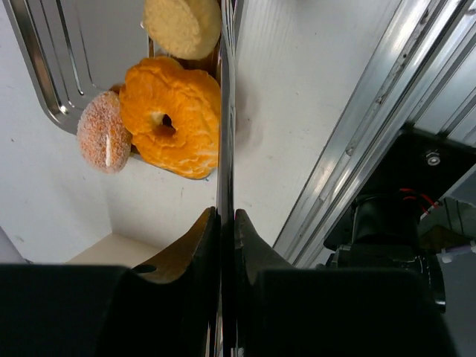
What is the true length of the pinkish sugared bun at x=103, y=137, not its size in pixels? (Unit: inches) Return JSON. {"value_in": 3.6}
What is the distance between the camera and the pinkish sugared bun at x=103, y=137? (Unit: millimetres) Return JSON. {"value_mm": 336}
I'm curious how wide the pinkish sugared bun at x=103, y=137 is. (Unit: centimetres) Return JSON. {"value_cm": 5.8}
